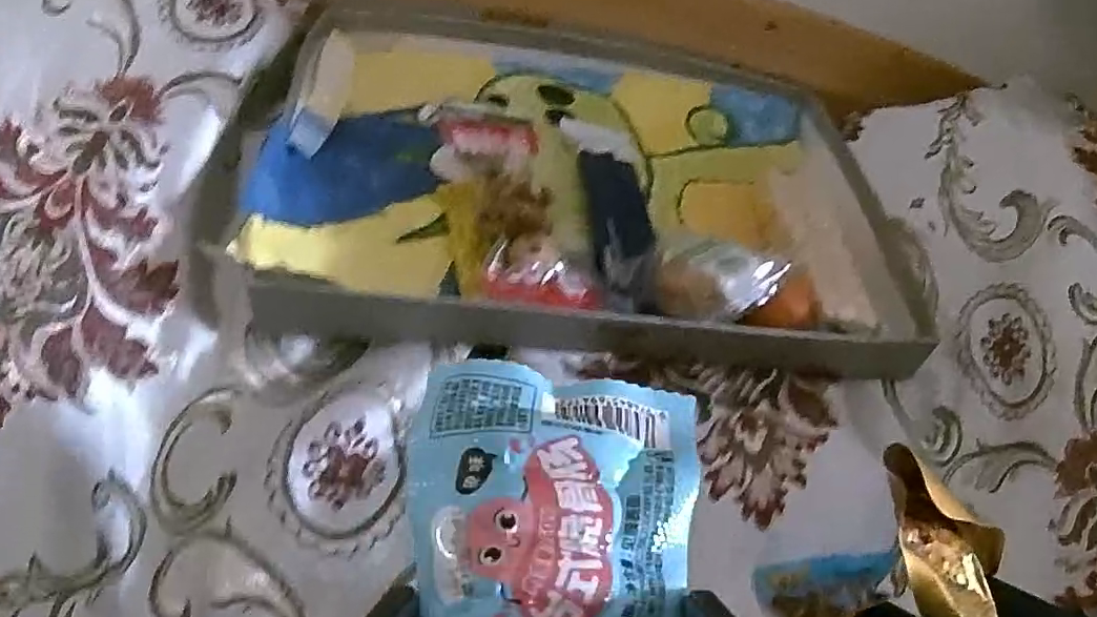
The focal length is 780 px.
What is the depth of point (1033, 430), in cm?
36.6
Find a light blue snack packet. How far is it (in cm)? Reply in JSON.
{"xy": [547, 504], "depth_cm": 15.4}
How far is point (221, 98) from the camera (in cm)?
36.2
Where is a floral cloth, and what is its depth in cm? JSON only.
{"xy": [5, 436], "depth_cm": 25.9}
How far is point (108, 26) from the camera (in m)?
0.324
